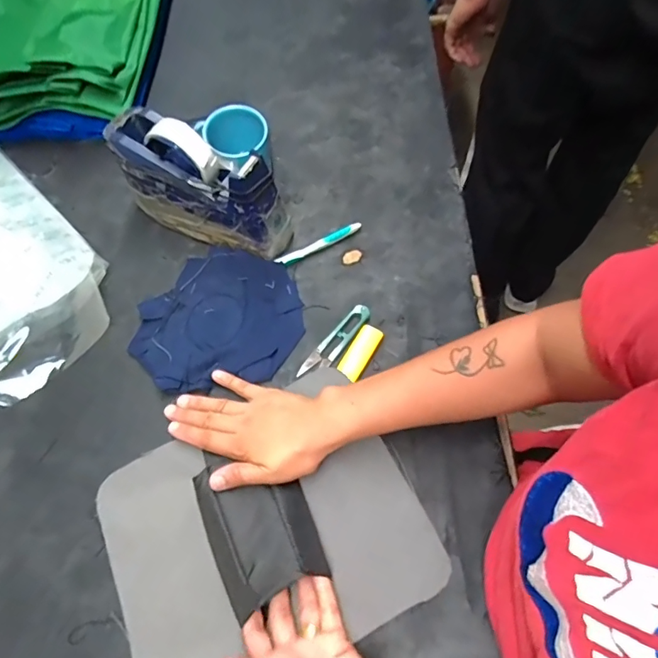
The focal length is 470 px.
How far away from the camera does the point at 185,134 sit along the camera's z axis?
0.491 meters

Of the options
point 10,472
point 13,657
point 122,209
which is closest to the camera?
point 13,657

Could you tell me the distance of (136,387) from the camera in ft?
1.587

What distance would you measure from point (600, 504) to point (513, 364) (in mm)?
157

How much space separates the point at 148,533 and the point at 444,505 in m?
0.265

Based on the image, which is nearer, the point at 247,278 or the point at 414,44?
the point at 247,278

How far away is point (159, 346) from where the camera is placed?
0.502m

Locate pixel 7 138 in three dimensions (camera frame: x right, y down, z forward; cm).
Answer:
(-45.2, -26.8, 65.8)

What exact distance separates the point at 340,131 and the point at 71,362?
0.455 m

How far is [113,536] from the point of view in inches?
16.38

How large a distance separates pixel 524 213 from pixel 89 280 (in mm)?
1054

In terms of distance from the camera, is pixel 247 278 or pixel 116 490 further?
pixel 247 278

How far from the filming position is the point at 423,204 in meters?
0.584

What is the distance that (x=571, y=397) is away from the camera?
0.366 m

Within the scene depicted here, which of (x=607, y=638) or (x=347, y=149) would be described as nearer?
(x=607, y=638)

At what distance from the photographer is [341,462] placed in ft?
1.424

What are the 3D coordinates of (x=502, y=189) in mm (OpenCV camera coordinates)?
(422, -341, 1138)

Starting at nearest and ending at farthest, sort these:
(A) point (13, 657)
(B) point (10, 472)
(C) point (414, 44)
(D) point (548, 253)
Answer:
1. (A) point (13, 657)
2. (B) point (10, 472)
3. (C) point (414, 44)
4. (D) point (548, 253)

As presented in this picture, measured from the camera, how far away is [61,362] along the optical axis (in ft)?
1.661

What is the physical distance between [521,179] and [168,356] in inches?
37.36

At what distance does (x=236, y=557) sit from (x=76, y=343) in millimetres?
296

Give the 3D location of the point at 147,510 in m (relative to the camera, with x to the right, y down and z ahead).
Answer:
(-0.166, 0.166, 0.428)

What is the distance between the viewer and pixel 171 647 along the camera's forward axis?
370mm
